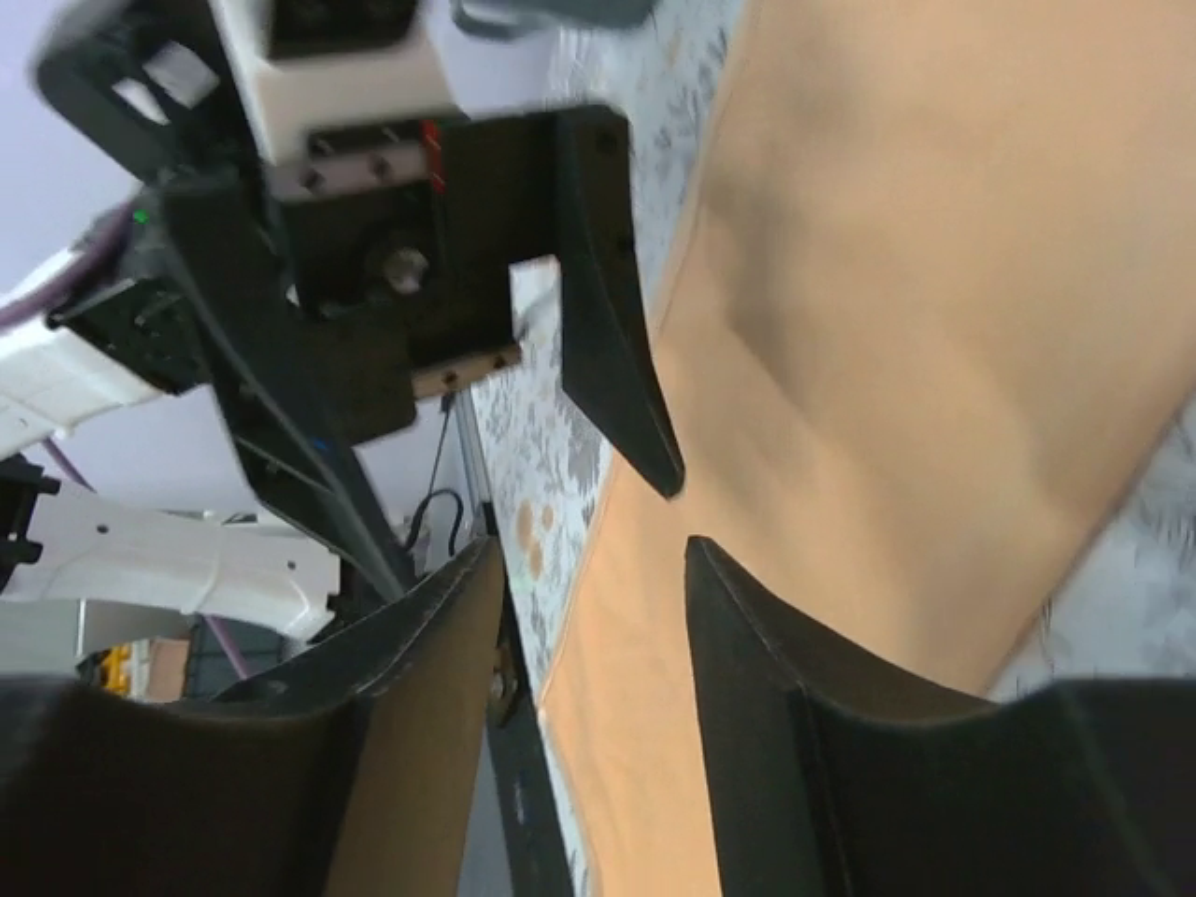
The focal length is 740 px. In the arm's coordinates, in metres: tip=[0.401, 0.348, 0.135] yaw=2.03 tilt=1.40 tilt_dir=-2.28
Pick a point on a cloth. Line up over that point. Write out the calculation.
Cloth: pixel (927, 335)
Going straight down, the gripper lands at: (984, 574)
Error right in the picture: about -0.006 m
Error up in the picture: about 0.071 m
Picture right, in the arm's axes = (cos(yaw), sin(yaw)) = (cos(2.03), sin(2.03)) = (-0.443, 0.896)
Picture up, in the arm's axes = (-sin(yaw), cos(yaw)) = (-0.896, -0.443)
Move = error right * picture right + error up * picture up = -0.006 * (-0.443, 0.896) + 0.071 * (-0.896, -0.443) = (-0.061, -0.037) m
Goal = tip + move = (0.401, 0.348) + (-0.061, -0.037) = (0.340, 0.311) m
Length of the move = sqrt((-0.061)^2 + (-0.037)^2) = 0.071 m
Lined up already (within 0.02 m)? 0.071 >= 0.02, so no
